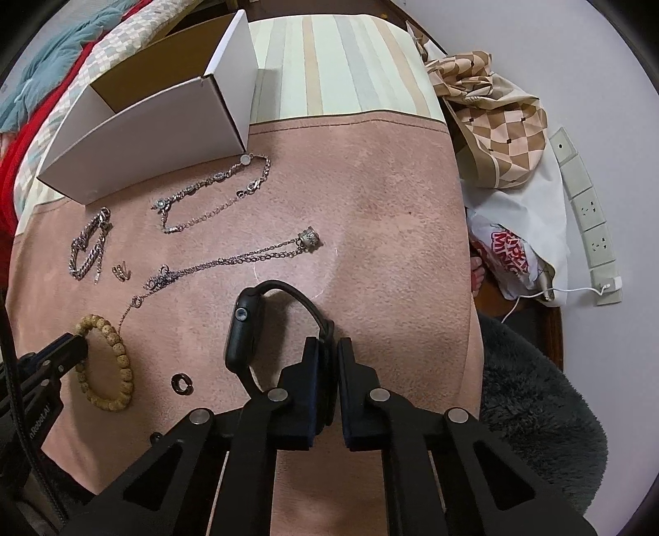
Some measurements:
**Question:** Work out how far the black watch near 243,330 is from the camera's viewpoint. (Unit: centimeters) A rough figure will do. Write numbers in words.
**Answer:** Eleven centimetres.

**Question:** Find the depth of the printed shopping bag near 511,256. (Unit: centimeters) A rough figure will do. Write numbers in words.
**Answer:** Forty-one centimetres.

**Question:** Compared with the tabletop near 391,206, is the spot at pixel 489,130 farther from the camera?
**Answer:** Yes.

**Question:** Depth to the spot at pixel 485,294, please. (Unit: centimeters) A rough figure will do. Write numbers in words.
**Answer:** Fifty-six centimetres.

